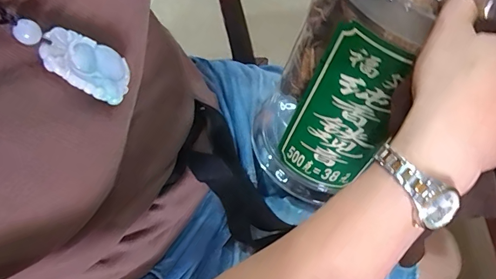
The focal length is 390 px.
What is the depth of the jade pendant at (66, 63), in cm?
20.4
